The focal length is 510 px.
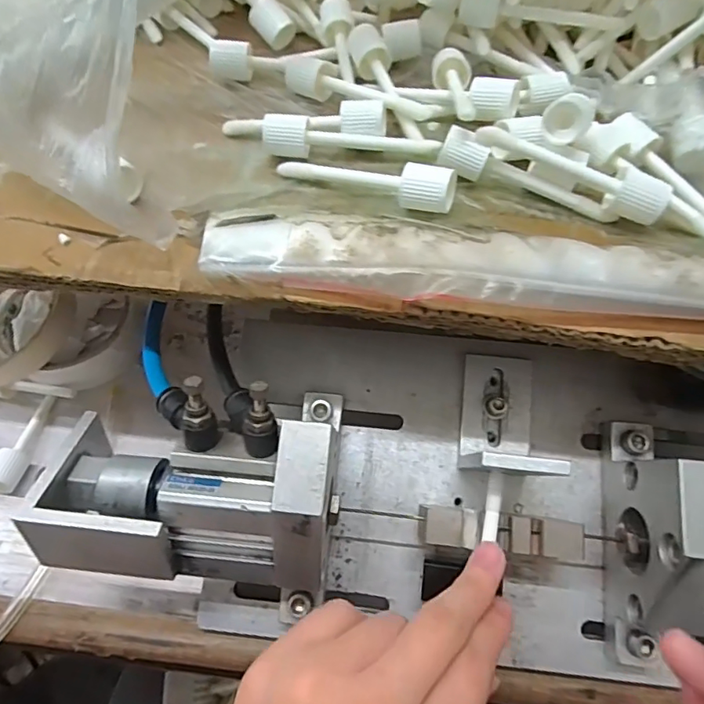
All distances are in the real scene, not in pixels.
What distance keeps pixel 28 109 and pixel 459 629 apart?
0.26 meters

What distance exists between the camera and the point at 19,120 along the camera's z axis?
20.5 centimetres

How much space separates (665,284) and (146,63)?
0.29 metres

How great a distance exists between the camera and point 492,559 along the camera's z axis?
0.686ft

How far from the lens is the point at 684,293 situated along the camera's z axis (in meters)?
0.19

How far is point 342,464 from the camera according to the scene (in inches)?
10.44

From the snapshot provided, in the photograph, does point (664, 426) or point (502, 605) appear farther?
point (664, 426)

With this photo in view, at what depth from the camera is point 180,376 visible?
1.180 ft

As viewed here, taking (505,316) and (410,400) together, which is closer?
(505,316)

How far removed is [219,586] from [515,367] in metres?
0.19

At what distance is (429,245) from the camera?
0.20 meters

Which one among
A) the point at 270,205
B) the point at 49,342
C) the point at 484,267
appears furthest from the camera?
the point at 49,342

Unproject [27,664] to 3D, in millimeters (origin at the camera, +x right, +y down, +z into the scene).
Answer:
(-524, 504, 817)

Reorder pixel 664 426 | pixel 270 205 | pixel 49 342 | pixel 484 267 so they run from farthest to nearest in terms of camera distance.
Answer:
pixel 49 342 → pixel 664 426 → pixel 270 205 → pixel 484 267

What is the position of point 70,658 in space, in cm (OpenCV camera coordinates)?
(-46.4, 50.5, 83.3)

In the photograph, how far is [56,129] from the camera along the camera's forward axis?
198 mm

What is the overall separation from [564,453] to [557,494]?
2.1 cm

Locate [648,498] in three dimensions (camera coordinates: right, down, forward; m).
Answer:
(0.126, 0.062, 0.215)

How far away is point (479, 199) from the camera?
0.23 metres

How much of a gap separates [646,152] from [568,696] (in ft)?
0.85

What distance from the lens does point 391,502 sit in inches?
10.27

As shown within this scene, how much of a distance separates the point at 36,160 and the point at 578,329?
0.739 feet

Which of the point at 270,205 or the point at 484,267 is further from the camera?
the point at 270,205
